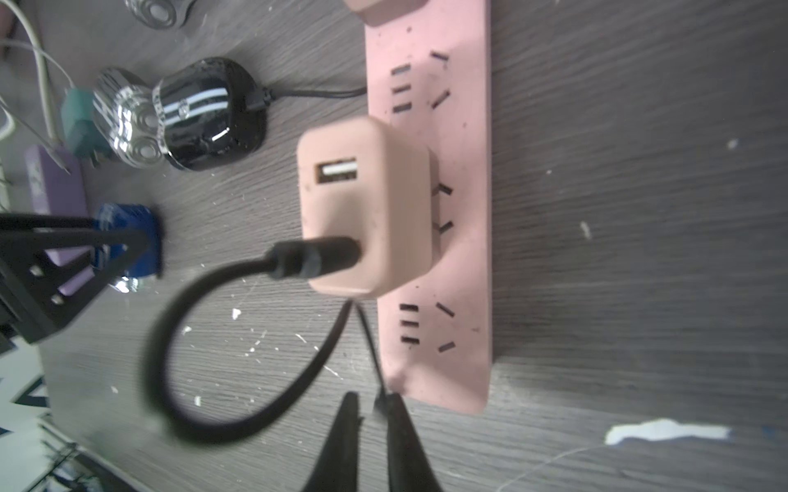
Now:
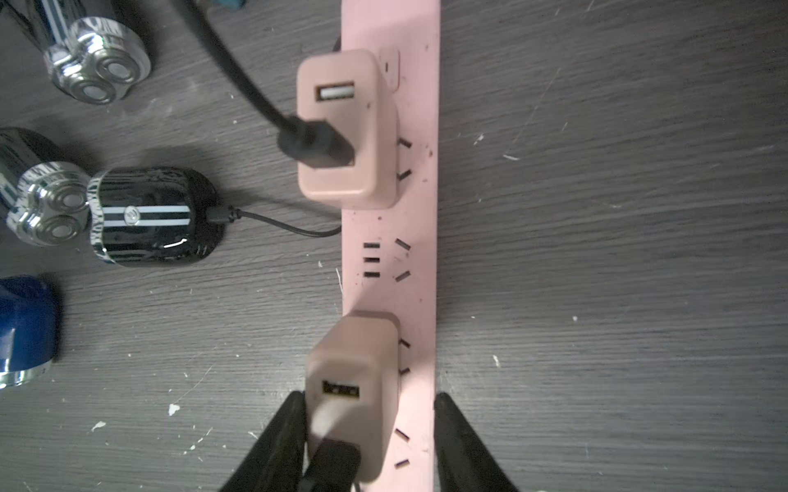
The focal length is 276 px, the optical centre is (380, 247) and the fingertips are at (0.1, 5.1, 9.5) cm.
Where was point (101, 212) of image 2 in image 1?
[163, 114]
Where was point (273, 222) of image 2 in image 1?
[304, 92]
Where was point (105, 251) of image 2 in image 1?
[172, 156]
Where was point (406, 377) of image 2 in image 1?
[447, 236]
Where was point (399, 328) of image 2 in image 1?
[437, 169]
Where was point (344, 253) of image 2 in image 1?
[370, 89]
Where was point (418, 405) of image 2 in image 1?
[463, 270]
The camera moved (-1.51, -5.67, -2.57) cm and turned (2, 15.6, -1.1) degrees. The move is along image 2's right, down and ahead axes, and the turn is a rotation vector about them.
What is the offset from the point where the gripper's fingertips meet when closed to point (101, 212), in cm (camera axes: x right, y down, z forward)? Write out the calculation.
In image 1: (163, 114)
Lens distortion: small
With the camera's turn undone = (163, 114) rotated by (-2, -15.6, 1.1) degrees = (14, 79)
Parallax in y = 79 - 212 = -133 px
Pixels from centre = 79 - 247 = -168 px
Depth = (focal length * move down - pixels from centre * move ahead) / parallax = (276 * (-5.67) - (-168) * (-2.57)) / (-133) = (-1564.92 - 431.76) / (-133) = -1996.68 / (-133) = 15.0 cm
Right of the camera = (x - centre x) * depth / focal length = (101 - 380) * 15.0 / 276 = -15.2 cm
Down from the camera = (y - centre y) * depth / focal length = (212 - 247) * 15.0 / 276 = -1.9 cm
Offset = (right, down, depth) - fingertips = (-15.2, -1.9, 15.0) - (0.1, 5.1, 9.5) = (-15.3, -7.0, 5.5) cm
If I closed now, would that point be between the fingertips? no
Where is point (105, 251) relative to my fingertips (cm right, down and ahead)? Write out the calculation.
In image 1: (172, 156)
Lens distortion: small
With the camera's turn undone = (172, 156) rotated by (-2, -15.6, 1.1) degrees = (26, 134)
Parallax in y = 134 - 251 = -117 px
Pixels from centre = 134 - 247 = -113 px
Depth = (focal length * move down - pixels from centre * move ahead) / parallax = (276 * (-5.67) - (-113) * (-2.57)) / (-117) = (-1564.92 - 290.41) / (-117) = -1855.33 / (-117) = 15.9 cm
Right of the camera = (x - centre x) * depth / focal length = (105 - 380) * 15.9 / 276 = -15.8 cm
Down from the camera = (y - centre y) * depth / focal length = (251 - 247) * 15.9 / 276 = 0.2 cm
Offset = (right, down, depth) - fingertips = (-15.8, 0.2, 15.9) - (0.1, 5.1, 9.5) = (-15.9, -4.9, 6.4) cm
If I closed now, would that point be between the fingertips? no
